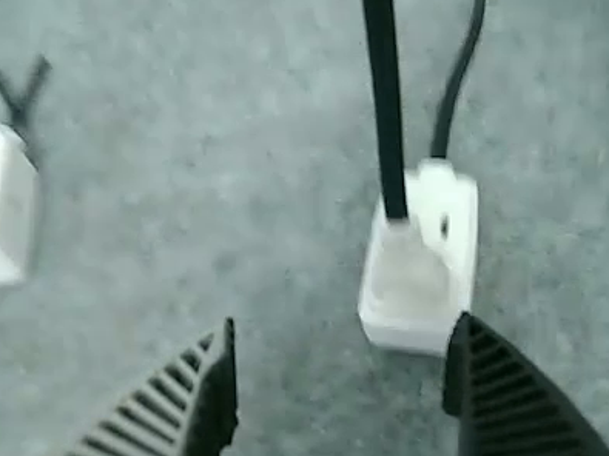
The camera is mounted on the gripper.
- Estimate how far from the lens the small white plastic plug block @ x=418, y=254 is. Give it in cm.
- 19.0 centimeters
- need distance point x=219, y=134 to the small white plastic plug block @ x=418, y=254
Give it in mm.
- 102 millimeters
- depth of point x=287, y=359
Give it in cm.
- 21.1 centimeters
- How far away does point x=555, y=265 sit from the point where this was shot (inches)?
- 8.0 inches
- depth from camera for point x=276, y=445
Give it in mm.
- 199 millimeters
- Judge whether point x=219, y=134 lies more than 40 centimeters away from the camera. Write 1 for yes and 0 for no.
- 0
